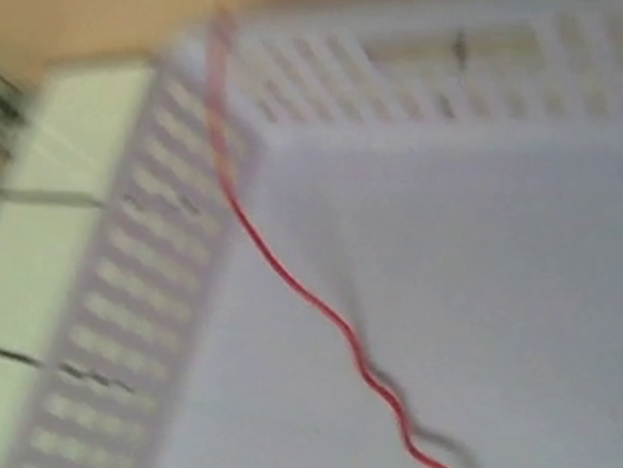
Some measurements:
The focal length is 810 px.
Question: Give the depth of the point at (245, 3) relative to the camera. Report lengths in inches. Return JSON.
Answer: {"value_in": 16.5}

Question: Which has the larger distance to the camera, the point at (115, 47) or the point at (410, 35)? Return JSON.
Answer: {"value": "point at (115, 47)"}

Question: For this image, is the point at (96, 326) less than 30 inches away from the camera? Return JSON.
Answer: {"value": true}

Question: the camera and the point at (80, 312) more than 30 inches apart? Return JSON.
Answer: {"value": false}

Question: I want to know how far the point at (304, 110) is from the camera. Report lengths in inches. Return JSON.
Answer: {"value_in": 14.8}

